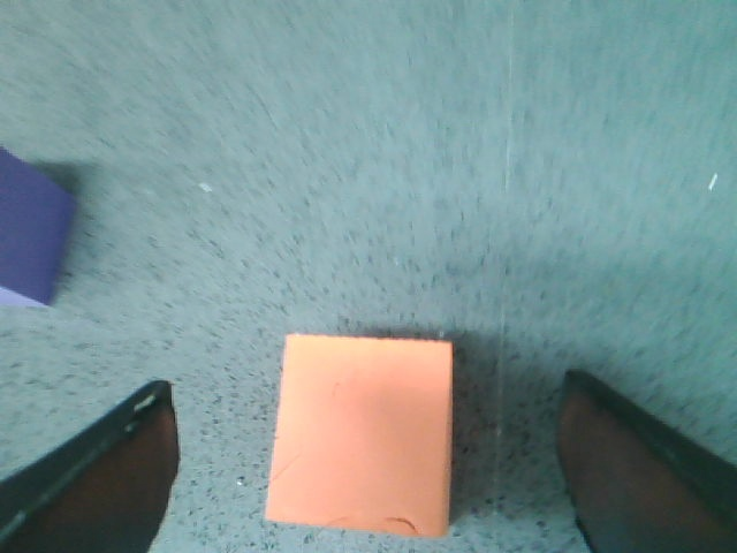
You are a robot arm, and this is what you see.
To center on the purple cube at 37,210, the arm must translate left.
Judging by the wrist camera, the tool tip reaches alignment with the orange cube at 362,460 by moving down.
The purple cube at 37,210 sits 27.3cm from the camera.
